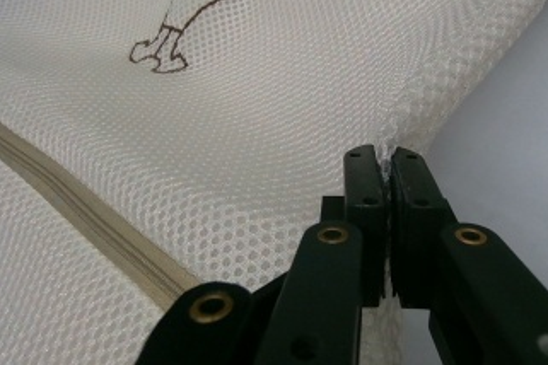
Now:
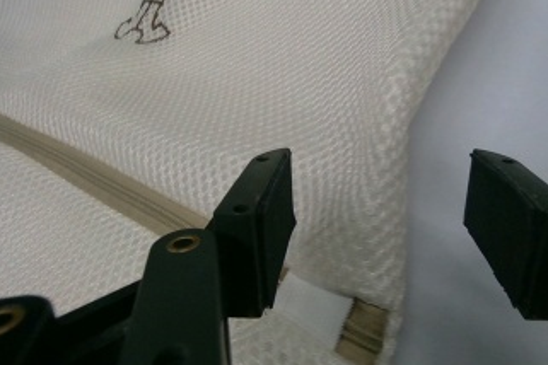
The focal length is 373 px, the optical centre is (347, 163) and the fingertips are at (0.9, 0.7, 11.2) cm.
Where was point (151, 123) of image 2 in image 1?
[160, 162]
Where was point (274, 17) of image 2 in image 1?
[291, 58]
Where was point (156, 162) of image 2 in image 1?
[160, 210]
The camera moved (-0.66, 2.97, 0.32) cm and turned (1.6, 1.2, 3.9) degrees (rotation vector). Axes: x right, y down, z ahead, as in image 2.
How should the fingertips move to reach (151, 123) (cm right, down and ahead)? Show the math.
Match in image 1: (160, 162)
Lens distortion: small
With the camera's turn undone = (160, 162) rotated by (-1.6, -1.2, -3.9) degrees = (151, 186)
Shift in y = 186 − 123 = 63 px
Pixels from centre = 186 − 163 = 23 px
Depth = (focal length × move down − pixels from centre × move ahead) / shift = (373 × 2.97 − 23 × 0.32) / 63 = (1107.81 − 7.36) / 63 = 1100.45 / 63 = 17.5 cm
Right of the camera = (x − centre x) × depth / focal length = (151 − 347) × 17.5 / 373 = -9.2 cm
Down from the camera = (y − centre y) × depth / focal length = (123 − 163) × 17.5 / 373 = -1.9 cm
Offset = (right, down, depth) − fingertips = (-9.2, -1.9, 17.5) − (0.9, 0.7, 11.2) = (-10.1, -2.6, 6.3) cm
Between the fingers? no
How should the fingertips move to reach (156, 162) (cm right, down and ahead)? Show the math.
Match in image 1: (160, 210)
Lens distortion: small
With the camera's turn undone = (160, 210) rotated by (-1.6, -1.2, -3.9) degrees = (153, 234)
Shift in y = 234 − 162 = 72 px
Pixels from centre = 234 − 163 = 71 px
Depth = (focal length × move down − pixels from centre × move ahead) / shift = (373 × 2.97 − 71 × 0.32) / 72 = (1107.81 − 22.72) / 72 = 1085.09 / 72 = 15.1 cm
Right of the camera = (x − centre x) × depth / focal length = (156 − 347) × 15.1 / 373 = -7.7 cm
Down from the camera = (y − centre y) × depth / focal length = (162 − 163) × 15.1 / 373 = 0.0 cm
Offset = (right, down, depth) − fingertips = (-7.7, 0.0, 15.1) − (0.9, 0.7, 11.2) = (-8.6, -0.7, 3.9) cm
Between the fingers? no
